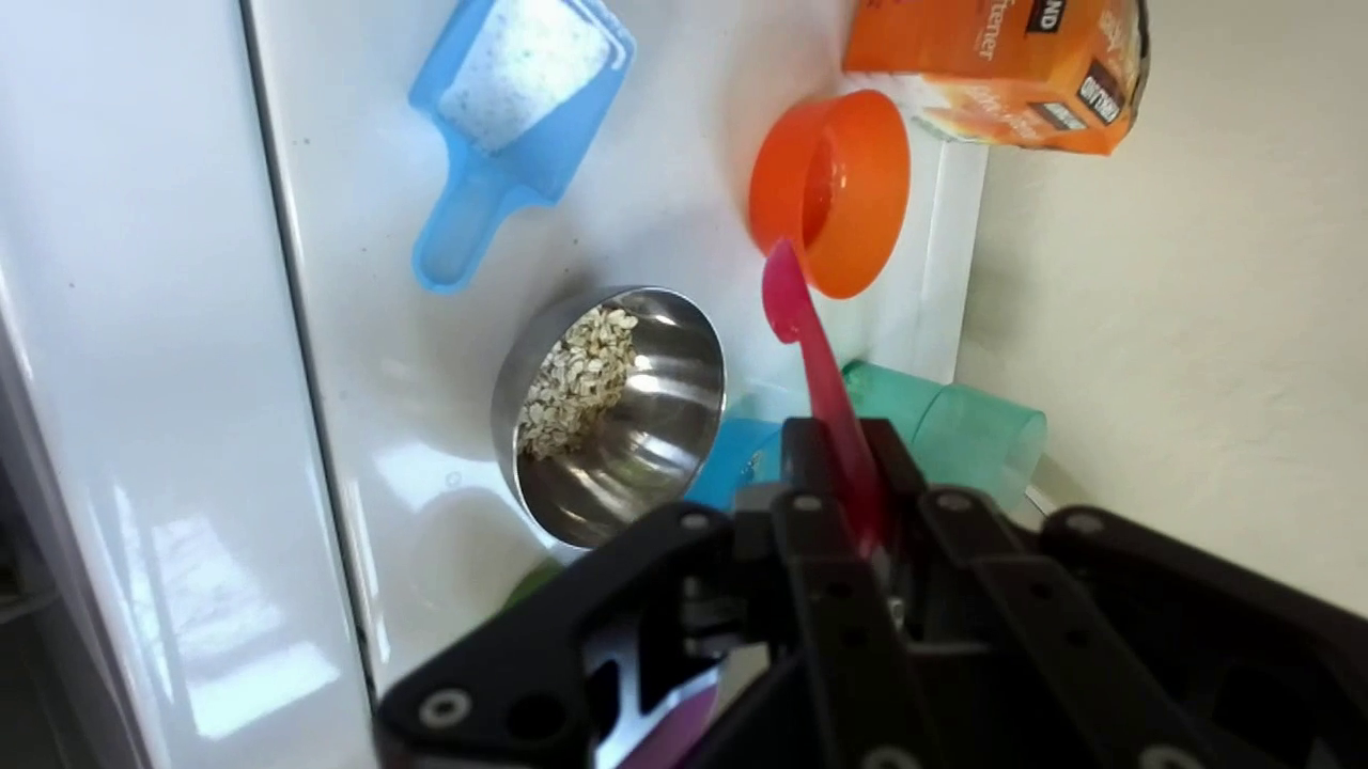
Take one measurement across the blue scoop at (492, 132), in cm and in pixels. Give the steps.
Real span ≈ 6.7 cm
Edges: (411, 92), (574, 174)
Span in the image = √((574 − 411)² + (174 − 92)²) = 182 px
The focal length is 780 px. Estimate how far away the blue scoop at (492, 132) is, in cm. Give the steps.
Depth = focal length × real span ÷ span in the image = 780 × 6.7 ÷ 182 = 28.7 cm
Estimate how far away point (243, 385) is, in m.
0.286
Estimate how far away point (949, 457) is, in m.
0.524
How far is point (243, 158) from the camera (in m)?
0.266
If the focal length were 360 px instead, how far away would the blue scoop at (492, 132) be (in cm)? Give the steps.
Depth = focal length × real span ÷ span in the image = 360 × 6.7 ÷ 182 = 13.3 cm
